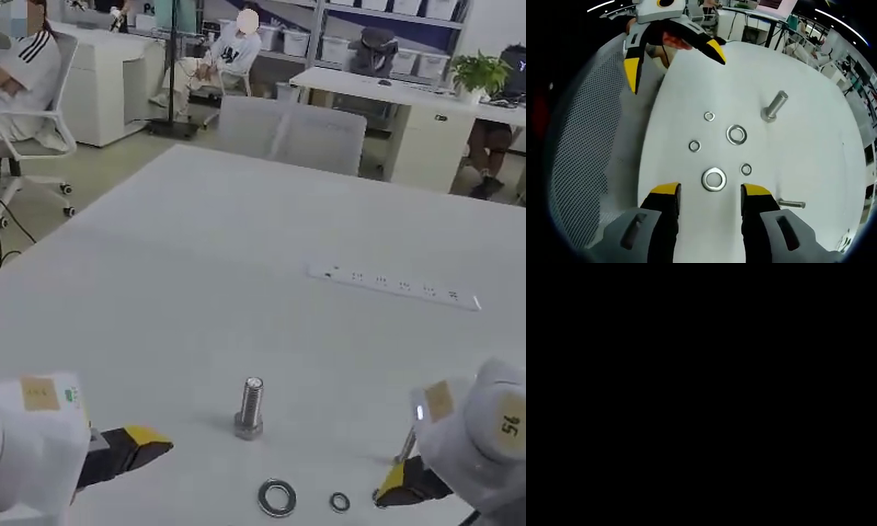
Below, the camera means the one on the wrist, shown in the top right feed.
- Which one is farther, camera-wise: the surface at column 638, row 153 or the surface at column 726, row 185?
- The surface at column 638, row 153.
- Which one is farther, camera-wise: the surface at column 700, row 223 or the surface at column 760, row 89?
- The surface at column 760, row 89.
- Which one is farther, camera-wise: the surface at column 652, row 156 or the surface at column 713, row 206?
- The surface at column 652, row 156.
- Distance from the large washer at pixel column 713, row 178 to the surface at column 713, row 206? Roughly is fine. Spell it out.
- Four centimetres.
